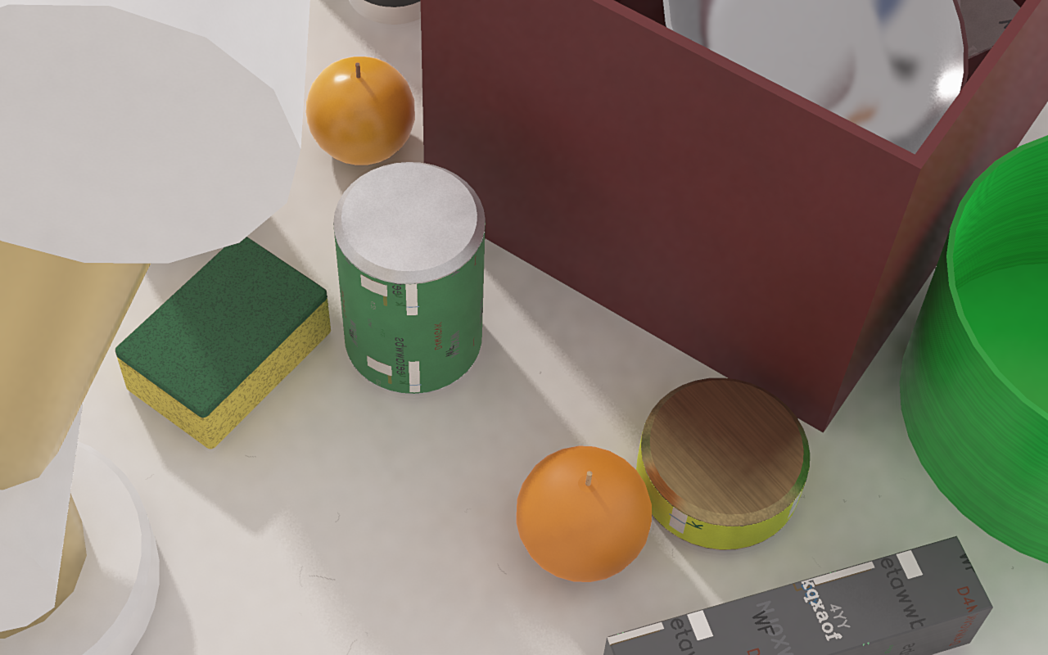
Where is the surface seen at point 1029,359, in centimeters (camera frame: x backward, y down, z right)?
(-90.6, 1.7, 27.4)

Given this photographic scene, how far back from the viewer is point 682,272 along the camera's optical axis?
2.794ft

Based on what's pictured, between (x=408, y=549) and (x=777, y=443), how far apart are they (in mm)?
192

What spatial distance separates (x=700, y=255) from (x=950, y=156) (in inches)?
5.35

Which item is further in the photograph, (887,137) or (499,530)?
(887,137)

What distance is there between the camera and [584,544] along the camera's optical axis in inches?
30.83

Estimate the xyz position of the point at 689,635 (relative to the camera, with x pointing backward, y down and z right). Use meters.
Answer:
(-0.766, 0.142, 0.076)

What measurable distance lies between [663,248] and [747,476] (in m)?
0.12

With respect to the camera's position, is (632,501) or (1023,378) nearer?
(632,501)

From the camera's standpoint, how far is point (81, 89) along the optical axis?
430mm

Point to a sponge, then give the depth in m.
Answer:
(224,341), 0.852 m

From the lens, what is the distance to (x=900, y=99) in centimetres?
91.1

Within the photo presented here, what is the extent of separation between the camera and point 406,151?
975 millimetres

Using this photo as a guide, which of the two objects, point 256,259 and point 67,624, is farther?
point 256,259

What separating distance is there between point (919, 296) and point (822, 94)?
0.415ft

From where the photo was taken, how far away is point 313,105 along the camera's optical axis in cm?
93.5

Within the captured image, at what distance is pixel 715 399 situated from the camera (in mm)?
847

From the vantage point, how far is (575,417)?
0.88m
